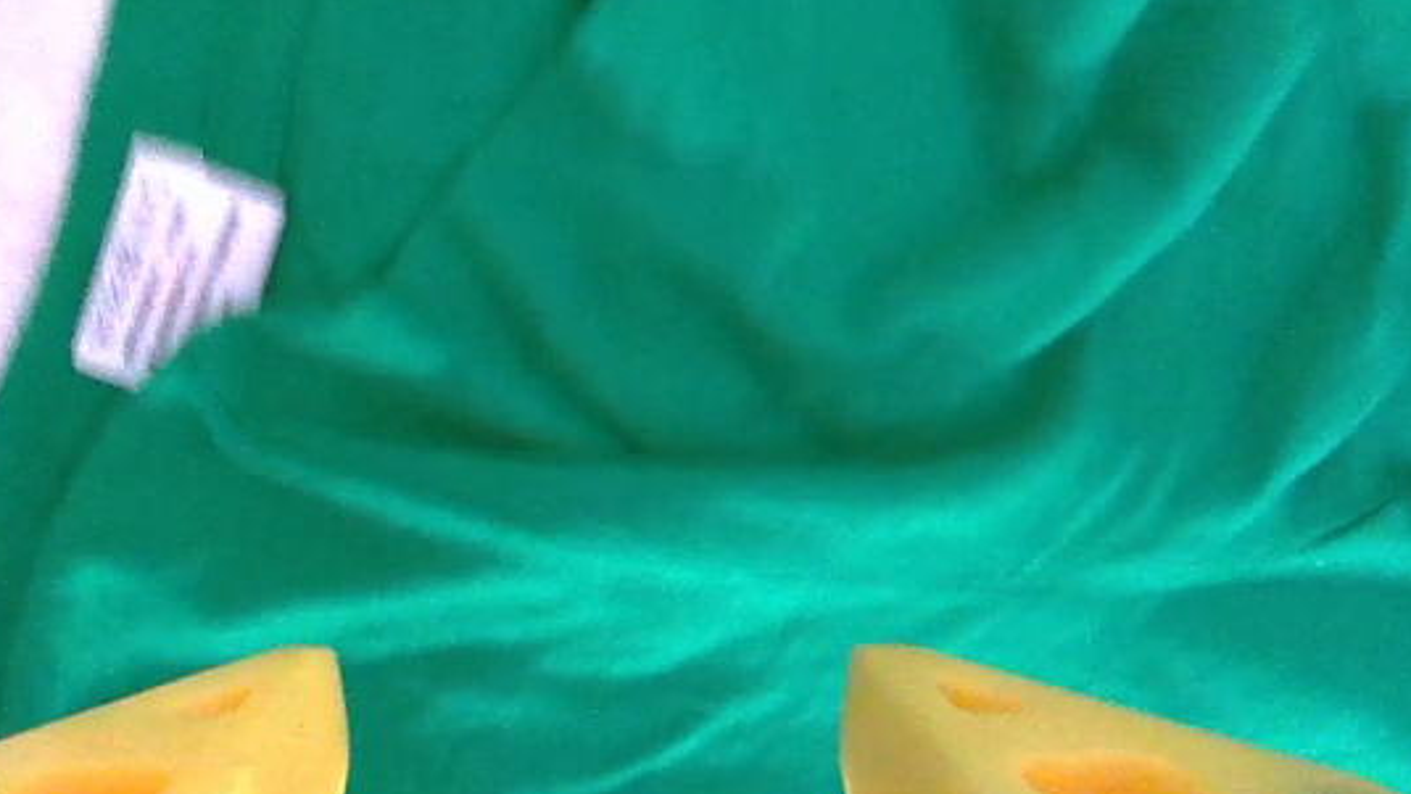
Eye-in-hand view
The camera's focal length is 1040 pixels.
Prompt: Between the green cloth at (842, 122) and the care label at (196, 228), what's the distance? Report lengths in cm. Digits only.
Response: 9.8

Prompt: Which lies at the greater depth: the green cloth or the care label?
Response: green cloth

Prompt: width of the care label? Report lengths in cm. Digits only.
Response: 2.1

